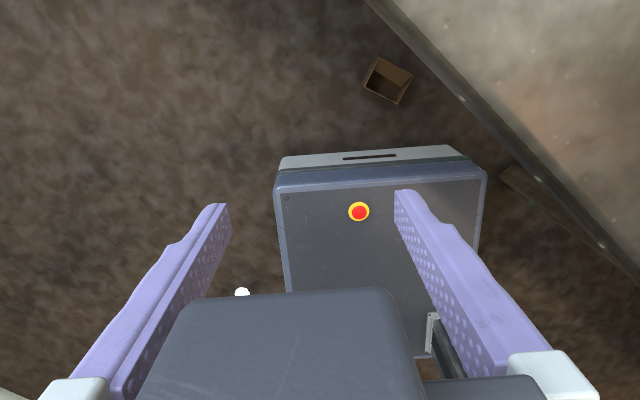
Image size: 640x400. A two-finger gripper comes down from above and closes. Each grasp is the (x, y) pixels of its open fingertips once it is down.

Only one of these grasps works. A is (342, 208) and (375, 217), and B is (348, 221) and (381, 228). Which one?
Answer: A

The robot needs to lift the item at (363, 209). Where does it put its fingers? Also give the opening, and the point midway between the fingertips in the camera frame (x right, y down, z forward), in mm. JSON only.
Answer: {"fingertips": [[357, 197], [360, 226]], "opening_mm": 73, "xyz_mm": [88, 28, 773]}

